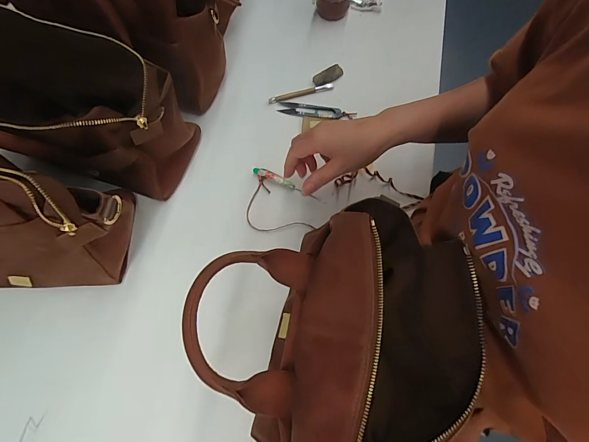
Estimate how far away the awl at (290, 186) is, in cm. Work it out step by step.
Opposite edges: (252, 169), (319, 199)
Actual span ≈ 10.7 cm
Span in pixels = √((319 − 252)² + (199 − 169)²) = 73 px
Focal length ≈ 340 px
Depth = focal length × actual span / span in pixels = 340 × 10.7 / 73 = 49.8 cm
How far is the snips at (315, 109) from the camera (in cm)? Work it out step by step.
Opposite edges: (278, 109), (344, 115)
Actual span ≈ 10.9 cm
Span in pixels = √((344 − 278)² + (115 − 109)²) = 66 px
Depth = focal length × actual span / span in pixels = 340 × 10.9 / 66 = 56.2 cm
